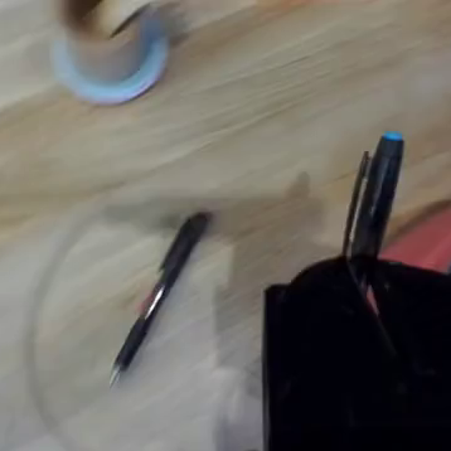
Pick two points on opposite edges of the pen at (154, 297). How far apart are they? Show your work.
True size ~ 13.7 cm
Endpoints: (112, 372), (202, 212)
Size in pixels = sqrt((202 - 112)**2 + (372 - 212)**2) = 184 px
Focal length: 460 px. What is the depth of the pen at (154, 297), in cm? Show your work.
Distance = focal length * true size / size in pixels = 460 * 13.7 / 184 = 34.2 cm
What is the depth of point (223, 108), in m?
0.38
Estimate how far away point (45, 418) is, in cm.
33.5
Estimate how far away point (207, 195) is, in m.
0.37
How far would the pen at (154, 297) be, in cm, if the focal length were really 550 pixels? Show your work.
Distance = focal length * true size / size in pixels = 550 * 13.7 / 184 = 41.0 cm
